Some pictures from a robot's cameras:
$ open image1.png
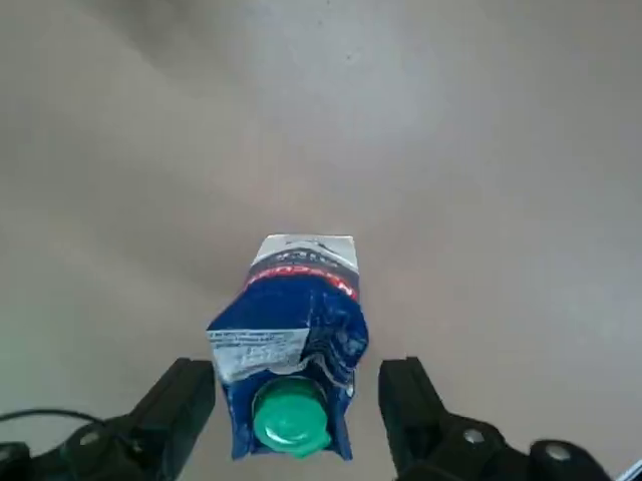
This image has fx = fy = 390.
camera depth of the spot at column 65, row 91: 31.4 cm
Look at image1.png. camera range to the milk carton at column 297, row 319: 14.6 cm
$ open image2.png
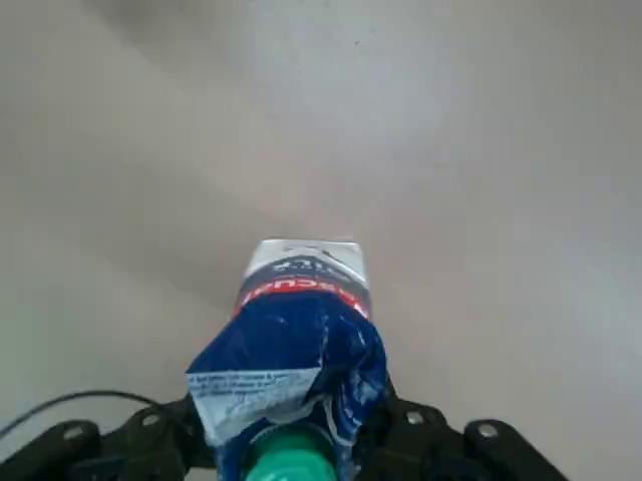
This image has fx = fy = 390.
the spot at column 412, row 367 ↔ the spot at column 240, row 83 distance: 26.0 cm
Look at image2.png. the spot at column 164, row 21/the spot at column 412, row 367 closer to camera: the spot at column 164, row 21
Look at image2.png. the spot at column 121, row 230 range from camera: 29.8 cm
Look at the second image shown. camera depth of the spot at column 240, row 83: 28.2 cm
